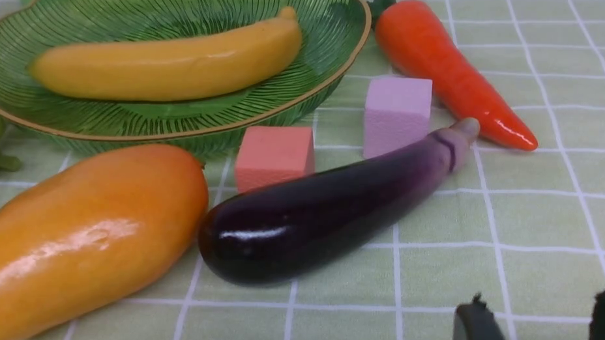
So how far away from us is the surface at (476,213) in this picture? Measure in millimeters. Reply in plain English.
It's 297 millimetres away.
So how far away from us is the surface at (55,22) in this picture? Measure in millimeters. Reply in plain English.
It's 423 millimetres away.
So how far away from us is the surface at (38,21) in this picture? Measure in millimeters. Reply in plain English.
It's 412 millimetres away.
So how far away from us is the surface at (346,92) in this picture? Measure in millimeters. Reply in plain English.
It's 390 millimetres away.
